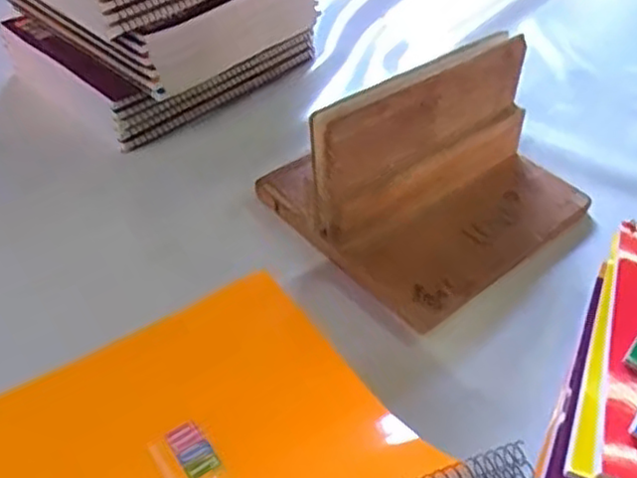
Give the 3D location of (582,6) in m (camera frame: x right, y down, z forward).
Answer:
(0.319, -0.280, 0.817)

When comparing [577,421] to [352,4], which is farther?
[352,4]

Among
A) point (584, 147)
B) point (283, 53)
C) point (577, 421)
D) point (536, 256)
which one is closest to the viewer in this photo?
point (577, 421)

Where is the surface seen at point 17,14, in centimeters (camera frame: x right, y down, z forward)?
(-30.0, -22.4, 69.6)

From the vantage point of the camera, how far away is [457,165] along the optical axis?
22.58 inches

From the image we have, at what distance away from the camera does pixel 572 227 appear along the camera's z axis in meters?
0.56

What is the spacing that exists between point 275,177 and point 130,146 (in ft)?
0.48

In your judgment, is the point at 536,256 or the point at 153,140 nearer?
the point at 536,256

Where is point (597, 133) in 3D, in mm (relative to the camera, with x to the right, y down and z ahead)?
(269, -102, 656)

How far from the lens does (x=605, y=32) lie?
775 mm

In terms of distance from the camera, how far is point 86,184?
2.072 ft

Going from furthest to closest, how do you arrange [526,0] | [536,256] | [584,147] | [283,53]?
[526,0] > [283,53] > [584,147] > [536,256]

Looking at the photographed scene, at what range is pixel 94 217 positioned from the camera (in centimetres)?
62.2

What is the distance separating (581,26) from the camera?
0.79 meters

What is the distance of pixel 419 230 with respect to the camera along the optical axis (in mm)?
559

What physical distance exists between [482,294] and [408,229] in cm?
8.1

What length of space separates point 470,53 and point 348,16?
1.103 feet

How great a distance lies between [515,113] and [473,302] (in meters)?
0.18

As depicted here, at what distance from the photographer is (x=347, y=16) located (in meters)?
0.83

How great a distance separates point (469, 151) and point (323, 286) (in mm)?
170

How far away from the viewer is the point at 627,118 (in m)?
0.68

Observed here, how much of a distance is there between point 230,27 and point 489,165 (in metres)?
0.27

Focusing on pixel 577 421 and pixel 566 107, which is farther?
pixel 566 107
